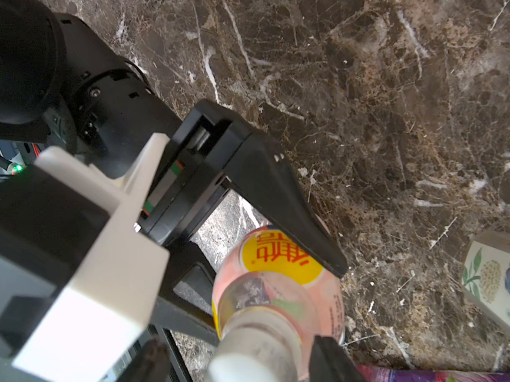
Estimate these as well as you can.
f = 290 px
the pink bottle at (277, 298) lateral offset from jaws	Right 0.015 meters.
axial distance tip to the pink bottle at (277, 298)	0.028 meters.
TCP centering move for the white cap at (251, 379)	Right 0.003 meters and down 0.010 meters.
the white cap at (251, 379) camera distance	0.098 meters.
